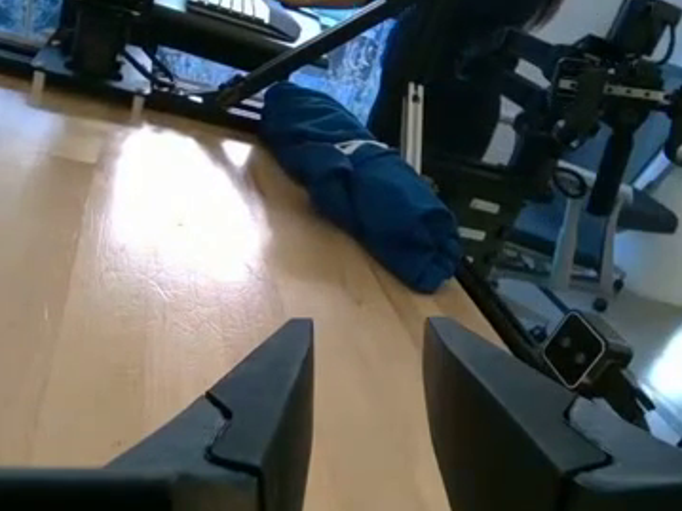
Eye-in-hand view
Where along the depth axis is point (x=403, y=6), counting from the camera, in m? About 0.74 m
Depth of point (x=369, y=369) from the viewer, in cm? About 41 cm
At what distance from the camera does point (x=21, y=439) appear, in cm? About 27 cm
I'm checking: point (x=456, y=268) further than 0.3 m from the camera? Yep
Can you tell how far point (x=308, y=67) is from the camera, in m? About 0.78 m
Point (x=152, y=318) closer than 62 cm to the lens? Yep
